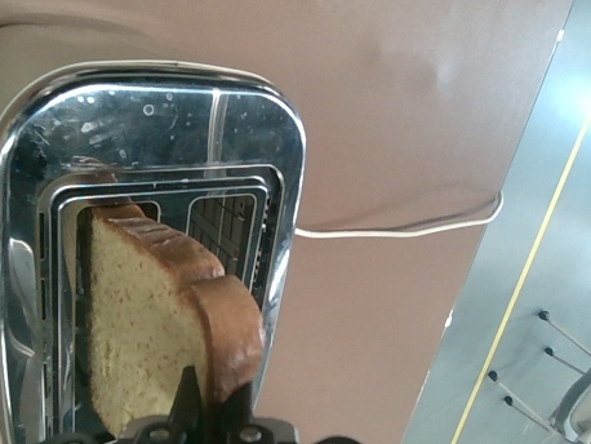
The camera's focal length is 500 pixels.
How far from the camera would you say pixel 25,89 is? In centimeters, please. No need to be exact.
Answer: I'd say 18cm.
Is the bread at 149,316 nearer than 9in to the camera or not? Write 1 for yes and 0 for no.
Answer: 1
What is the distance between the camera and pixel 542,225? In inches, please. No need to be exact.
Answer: 109in.
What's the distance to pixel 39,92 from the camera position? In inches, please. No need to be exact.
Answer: Approximately 7in.
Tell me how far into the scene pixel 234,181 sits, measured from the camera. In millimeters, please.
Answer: Looks like 239mm.
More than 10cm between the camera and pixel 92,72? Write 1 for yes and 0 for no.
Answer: 1
